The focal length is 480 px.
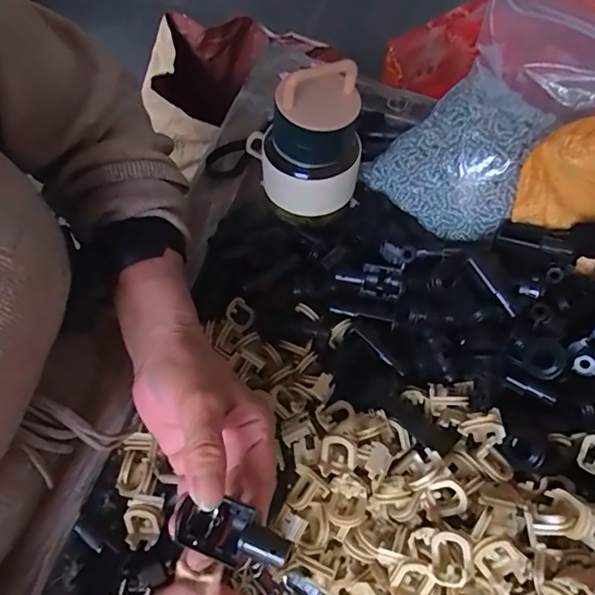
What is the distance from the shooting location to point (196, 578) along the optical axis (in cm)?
22.1

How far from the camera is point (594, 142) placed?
0.927ft

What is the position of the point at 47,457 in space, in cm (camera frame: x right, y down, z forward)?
(-14.7, 9.4, 28.4)

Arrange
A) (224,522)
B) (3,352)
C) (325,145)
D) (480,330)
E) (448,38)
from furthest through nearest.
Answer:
(448,38) → (325,145) → (480,330) → (224,522) → (3,352)

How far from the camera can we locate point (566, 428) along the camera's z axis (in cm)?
31.9

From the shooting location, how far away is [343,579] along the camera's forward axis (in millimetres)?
284

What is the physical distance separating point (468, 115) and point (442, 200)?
6.5cm

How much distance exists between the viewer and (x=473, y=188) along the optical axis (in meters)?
0.366

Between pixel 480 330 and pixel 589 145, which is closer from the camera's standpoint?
pixel 589 145

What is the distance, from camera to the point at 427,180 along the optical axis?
38.4cm

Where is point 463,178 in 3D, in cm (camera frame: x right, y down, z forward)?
(12.6, -9.0, 36.7)

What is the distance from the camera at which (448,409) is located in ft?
1.086

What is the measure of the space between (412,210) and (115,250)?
23.8 centimetres

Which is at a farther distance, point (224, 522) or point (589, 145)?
point (589, 145)

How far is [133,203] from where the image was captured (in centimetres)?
30.3

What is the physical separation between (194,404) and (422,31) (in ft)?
1.988

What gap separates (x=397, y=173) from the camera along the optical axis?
398mm

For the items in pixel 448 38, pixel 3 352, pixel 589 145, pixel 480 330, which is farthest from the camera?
pixel 448 38

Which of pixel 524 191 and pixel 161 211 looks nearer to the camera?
pixel 161 211

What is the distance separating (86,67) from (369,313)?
0.838 ft

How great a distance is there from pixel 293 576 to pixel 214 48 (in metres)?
0.777

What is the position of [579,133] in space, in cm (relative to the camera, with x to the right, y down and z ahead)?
(17.2, -10.0, 29.5)

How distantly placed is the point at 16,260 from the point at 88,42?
0.569ft
